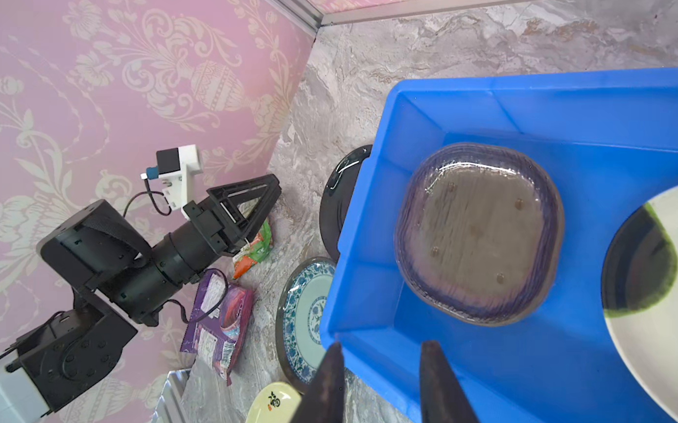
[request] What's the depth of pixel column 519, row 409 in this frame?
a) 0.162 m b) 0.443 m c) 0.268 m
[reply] c
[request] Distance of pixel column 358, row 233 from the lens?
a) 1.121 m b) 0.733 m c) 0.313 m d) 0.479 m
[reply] c
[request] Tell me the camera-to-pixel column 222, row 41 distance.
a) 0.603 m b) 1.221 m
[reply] a
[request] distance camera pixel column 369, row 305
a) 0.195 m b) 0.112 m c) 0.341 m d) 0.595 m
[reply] c
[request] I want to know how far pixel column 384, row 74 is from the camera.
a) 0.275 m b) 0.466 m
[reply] b
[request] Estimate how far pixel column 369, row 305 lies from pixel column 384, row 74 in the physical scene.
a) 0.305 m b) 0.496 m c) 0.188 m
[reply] a
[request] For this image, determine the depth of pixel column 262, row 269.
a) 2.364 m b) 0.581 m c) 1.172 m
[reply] b
